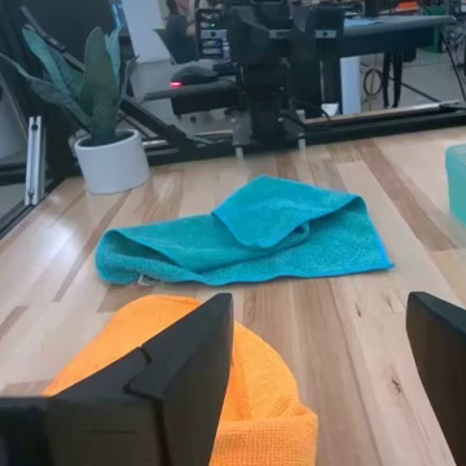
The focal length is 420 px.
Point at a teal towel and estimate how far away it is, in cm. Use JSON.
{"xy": [291, 228], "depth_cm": 42.2}
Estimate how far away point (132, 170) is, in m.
0.638
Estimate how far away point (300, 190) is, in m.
0.475
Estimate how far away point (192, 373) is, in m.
0.072
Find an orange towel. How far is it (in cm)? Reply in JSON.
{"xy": [268, 427], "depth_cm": 21.0}
